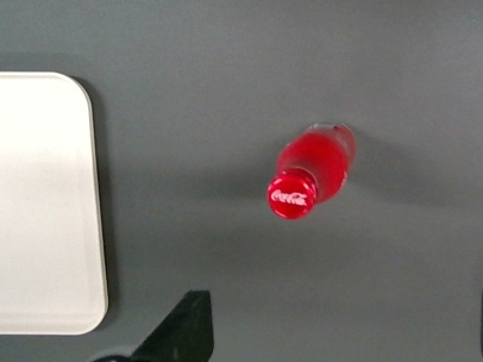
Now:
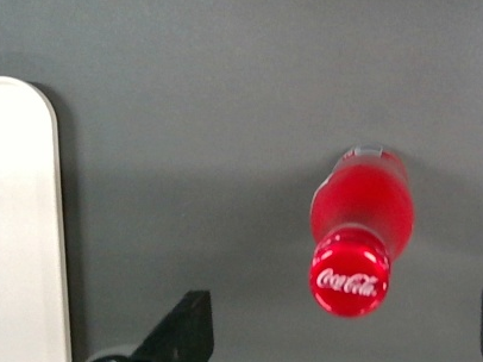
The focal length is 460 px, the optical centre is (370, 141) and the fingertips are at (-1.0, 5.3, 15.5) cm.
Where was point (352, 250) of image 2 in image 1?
[294, 180]
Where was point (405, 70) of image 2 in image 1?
[353, 64]
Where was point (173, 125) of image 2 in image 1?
[179, 108]
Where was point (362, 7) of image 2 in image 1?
[320, 16]
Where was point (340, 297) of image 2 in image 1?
[285, 206]
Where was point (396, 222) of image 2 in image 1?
[333, 170]
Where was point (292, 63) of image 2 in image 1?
[268, 60]
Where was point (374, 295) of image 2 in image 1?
[305, 205]
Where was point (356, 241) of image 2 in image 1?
[295, 175]
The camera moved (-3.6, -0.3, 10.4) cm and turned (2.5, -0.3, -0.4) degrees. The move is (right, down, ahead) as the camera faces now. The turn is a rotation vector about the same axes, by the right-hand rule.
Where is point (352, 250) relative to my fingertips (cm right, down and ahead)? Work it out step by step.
Same point in image 1: (294, 180)
Lens distortion: small
Corrected for the turn = (294, 180) rotated by (-2.5, 0.3, 0.4) degrees = (296, 200)
Shift in x = 296 − 352 = -56 px
Pixels from centre = 296 − 370 = -74 px
Depth = (focal length × move right − pixels from centre × move ahead) ÷ shift = (460 × (-3.6) − (-74) × 10.4) ÷ (-56) = (-1656 − (-769.6)) ÷ (-56) = -886.4 ÷ (-56) = 15.8 cm
Right of the camera = (x − centre x) × depth ÷ focal length = (352 − 370) × 15.8 ÷ 460 = -0.6 cm
Down from the camera = (y − centre y) × depth ÷ focal length = (250 − 141) × 15.8 ÷ 460 = 3.7 cm
Offset = (right, down, depth) − fingertips = (-0.6, 3.7, 15.8) − (-1.0, 5.3, 15.5) = (0.4, -1.6, 0.3) cm
Is that point where the fingertips would close? maybe
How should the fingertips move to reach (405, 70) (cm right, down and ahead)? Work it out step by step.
Same point in image 1: (353, 64)
Lens distortion: small
Corrected for the turn = (353, 64) rotated by (-2.5, 0.3, 0.4) degrees = (356, 84)
Shift in x = 356 − 405 = -49 px
Pixels from centre = 356 − 370 = -14 px
Depth = (focal length × move right − pixels from centre × move ahead) ÷ shift = (460 × (-3.6) − (-14) × 10.4) ÷ (-49) = (-1656 − (-145.6)) ÷ (-49) = -1510.4 ÷ (-49) = 30.8 cm
Right of the camera = (x − centre x) × depth ÷ focal length = (405 − 370) × 30.8 ÷ 460 = 2.3 cm
Down from the camera = (y − centre y) × depth ÷ focal length = (70 − 141) × 30.8 ÷ 460 = -4.8 cm
Offset = (right, down, depth) − fingertips = (2.3, -4.8, 30.8) − (-1.0, 5.3, 15.5) = (3.3, -10.1, 15.3) cm
Is that point where the fingertips would close? no
